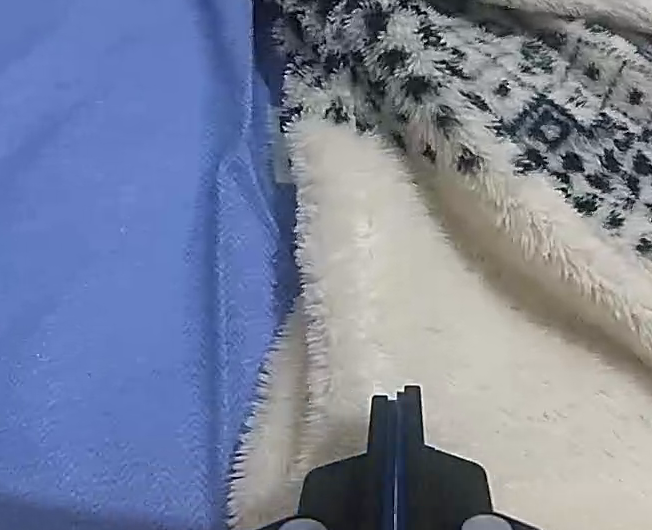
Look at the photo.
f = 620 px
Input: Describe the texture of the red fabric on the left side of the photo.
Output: The fabric on the left is blue, not red, and it looks smooth with a fine weave and a few soft creases.
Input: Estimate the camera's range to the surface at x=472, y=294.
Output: Around 17.2 cm
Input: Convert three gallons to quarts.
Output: Three gallons is equal to 12 quarts.
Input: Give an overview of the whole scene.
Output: A fluffy textile with plain cream areas and a dark-patterned section lies folded beside a smooth blue fabric. A black gripper reaches in from the bottom edge, over the cream part.
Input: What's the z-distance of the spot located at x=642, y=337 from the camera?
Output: Around 16.3 cm
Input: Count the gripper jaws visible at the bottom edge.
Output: Two jaws
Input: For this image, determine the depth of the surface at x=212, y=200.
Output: Around 20.7 cm
